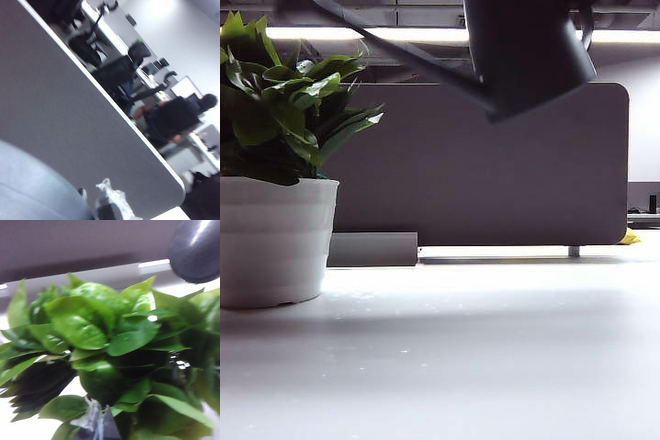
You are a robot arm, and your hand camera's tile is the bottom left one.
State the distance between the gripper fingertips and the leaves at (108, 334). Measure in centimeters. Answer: 12.0 cm.
